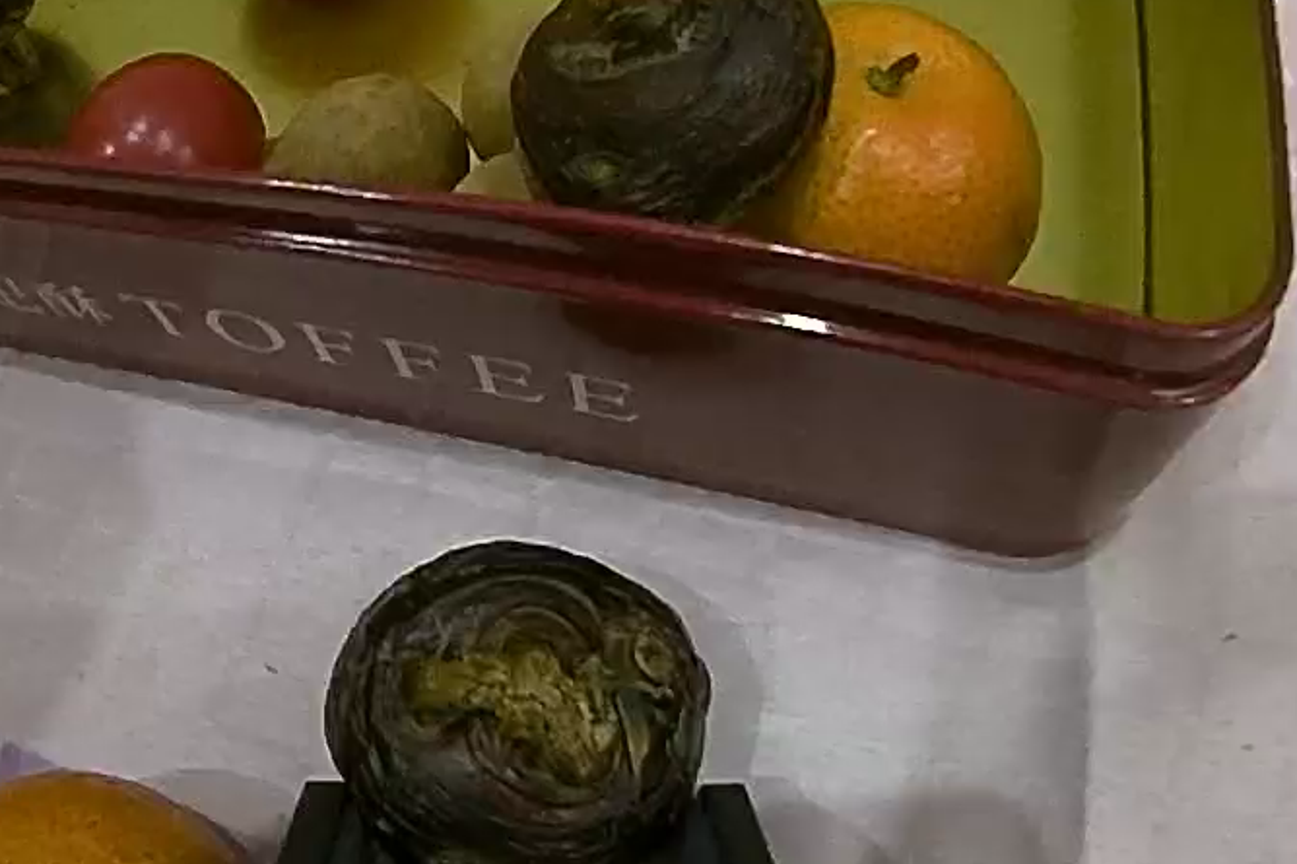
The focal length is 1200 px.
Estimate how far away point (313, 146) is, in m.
0.140
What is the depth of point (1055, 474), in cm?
11.2
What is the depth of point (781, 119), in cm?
10.8
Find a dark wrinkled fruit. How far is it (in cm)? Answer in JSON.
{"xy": [521, 701], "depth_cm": 11.0}
